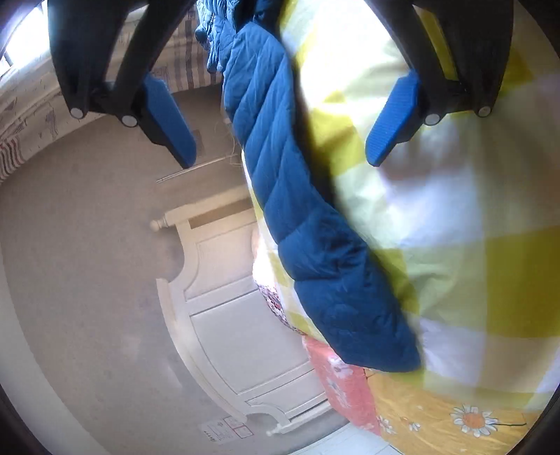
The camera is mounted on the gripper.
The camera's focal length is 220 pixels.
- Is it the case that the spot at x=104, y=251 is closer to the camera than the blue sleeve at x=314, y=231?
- No
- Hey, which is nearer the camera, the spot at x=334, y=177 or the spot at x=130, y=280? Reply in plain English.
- Going with the spot at x=334, y=177.
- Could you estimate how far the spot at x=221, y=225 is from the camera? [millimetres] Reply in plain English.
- Close to 1048 mm.
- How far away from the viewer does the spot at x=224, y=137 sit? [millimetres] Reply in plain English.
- Somewhere near 1142 mm.
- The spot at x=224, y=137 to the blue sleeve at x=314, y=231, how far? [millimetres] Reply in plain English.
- Roughly 1154 mm in a straight line.
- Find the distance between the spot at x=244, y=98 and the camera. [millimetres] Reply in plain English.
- Looks like 249 mm.
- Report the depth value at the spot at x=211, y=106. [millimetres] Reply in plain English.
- About 1140 mm.
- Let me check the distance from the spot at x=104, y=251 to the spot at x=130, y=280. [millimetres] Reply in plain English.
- Roughly 225 mm in a straight line.
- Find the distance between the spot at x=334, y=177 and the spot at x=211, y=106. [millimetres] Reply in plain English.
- 1285 mm
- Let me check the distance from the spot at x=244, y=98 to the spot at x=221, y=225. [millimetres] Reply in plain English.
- 854 mm or so.
